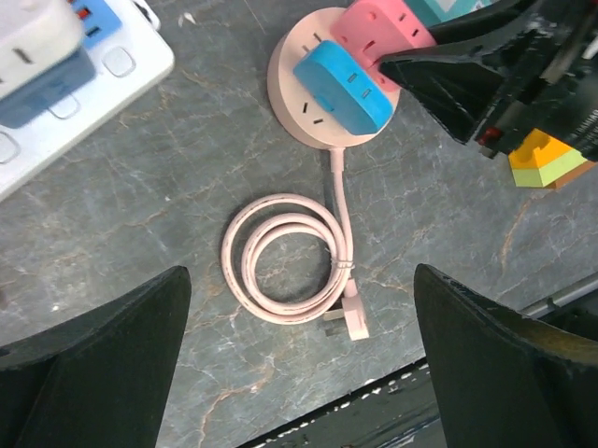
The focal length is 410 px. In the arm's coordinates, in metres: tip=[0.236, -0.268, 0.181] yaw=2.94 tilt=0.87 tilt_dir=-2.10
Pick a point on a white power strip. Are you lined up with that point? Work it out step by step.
White power strip: pixel (8, 154)
Going straight down, the gripper lands at: (223, 234)
Offset right in the picture: about -0.126 m
Offset up in the picture: about 0.053 m
Picture right, in the arm's axes = (cos(yaw), sin(yaw)) = (cos(2.94), sin(2.94)) = (-0.980, 0.200)
Picture up, in the arm's axes = (-sin(yaw), cos(yaw)) = (-0.200, -0.980)
Move = offset right * picture right + offset up * picture up = -0.126 * (-0.980, 0.200) + 0.053 * (-0.200, -0.980) = (0.113, -0.077) m
New position = tip + move = (0.236, -0.268) + (0.113, -0.077) = (0.349, -0.345) m
Distance to move = sqrt(0.113^2 + (-0.077)^2) = 0.137 m
Lined up (within 0.02 m)? 0.137 >= 0.02, so no
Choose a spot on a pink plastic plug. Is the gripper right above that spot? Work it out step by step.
Pink plastic plug: pixel (377, 30)
Going straight down, the gripper lands at: (223, 234)
Offset right in the picture: about 0.088 m
Offset up in the picture: about 0.134 m
Picture right, in the arm's axes = (cos(yaw), sin(yaw)) = (cos(2.94), sin(2.94)) = (-0.980, 0.200)
Picture up, in the arm's axes = (-sin(yaw), cos(yaw)) = (-0.200, -0.980)
Move = offset right * picture right + offset up * picture up = 0.088 * (-0.980, 0.200) + 0.134 * (-0.200, -0.980) = (-0.113, -0.114) m
New position = tip + move = (0.236, -0.268) + (-0.113, -0.114) = (0.123, -0.382) m
Distance to move = sqrt((-0.113)^2 + (-0.114)^2) = 0.161 m
Lined up (within 0.02 m)? 0.161 >= 0.02, so no
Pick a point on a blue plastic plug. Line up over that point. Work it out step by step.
Blue plastic plug: pixel (327, 72)
Going straight down, the gripper lands at: (223, 234)
Offset right in the picture: about 0.049 m
Offset up in the picture: about 0.101 m
Picture right, in the arm's axes = (cos(yaw), sin(yaw)) = (cos(2.94), sin(2.94)) = (-0.980, 0.200)
Picture up, in the arm's axes = (-sin(yaw), cos(yaw)) = (-0.200, -0.980)
Move = offset right * picture right + offset up * picture up = 0.049 * (-0.980, 0.200) + 0.101 * (-0.200, -0.980) = (-0.068, -0.089) m
New position = tip + move = (0.236, -0.268) + (-0.068, -0.089) = (0.168, -0.357) m
Distance to move = sqrt((-0.068)^2 + (-0.089)^2) = 0.112 m
Lined up before the move (within 0.02 m)? 0.112 >= 0.02, so no
